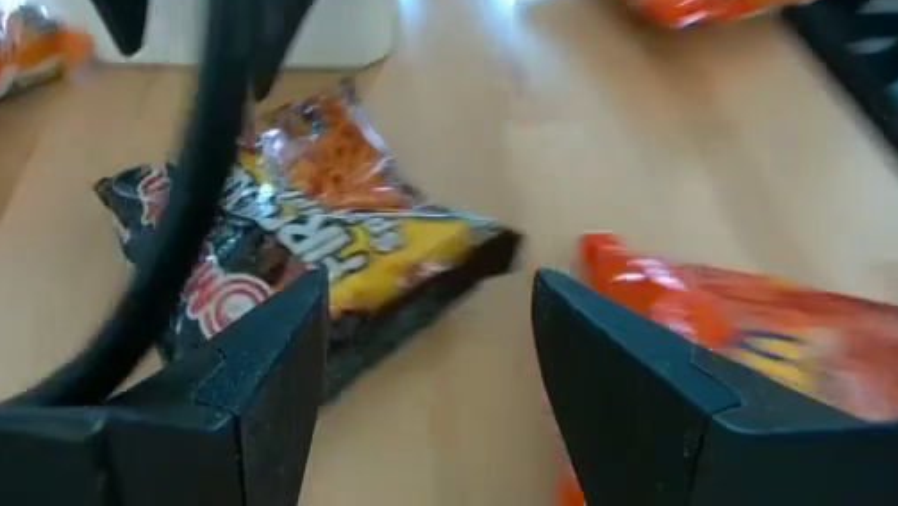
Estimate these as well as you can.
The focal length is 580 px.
Which way should I jog the tool to line it up with the dark Maruchan noodle packet near <318, 240>, left or right? Answer: left
how far is the dark Maruchan noodle packet near <318, 240> in front of gripper along the direction its pointing
I need it in mm. A rough figure will do. Spell it out. Answer: seventy-six millimetres
